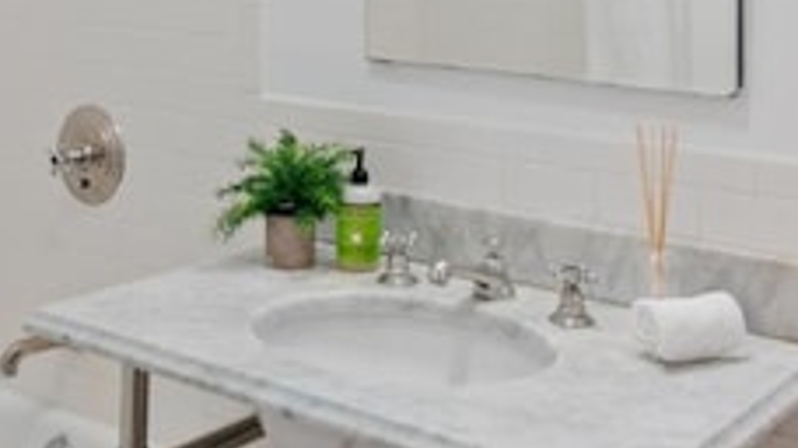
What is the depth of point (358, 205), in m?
1.886
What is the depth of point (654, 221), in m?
1.699
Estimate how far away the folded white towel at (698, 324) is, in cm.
148.9
